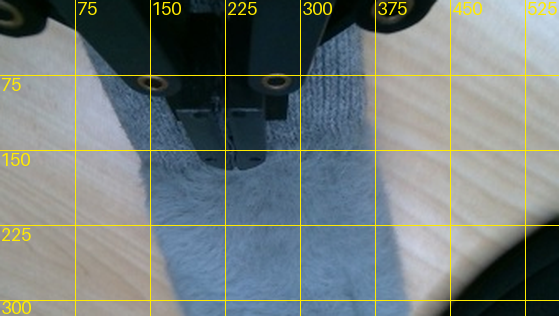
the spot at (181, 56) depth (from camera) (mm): 70
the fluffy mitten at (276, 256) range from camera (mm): 157
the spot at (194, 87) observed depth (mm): 77
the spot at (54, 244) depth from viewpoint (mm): 164
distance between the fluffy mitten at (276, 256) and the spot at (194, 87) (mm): 100
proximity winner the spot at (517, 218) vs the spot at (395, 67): spot at (395, 67)
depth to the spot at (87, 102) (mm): 138
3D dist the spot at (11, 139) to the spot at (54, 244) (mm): 53
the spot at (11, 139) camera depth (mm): 145
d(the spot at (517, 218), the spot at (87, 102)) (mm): 185
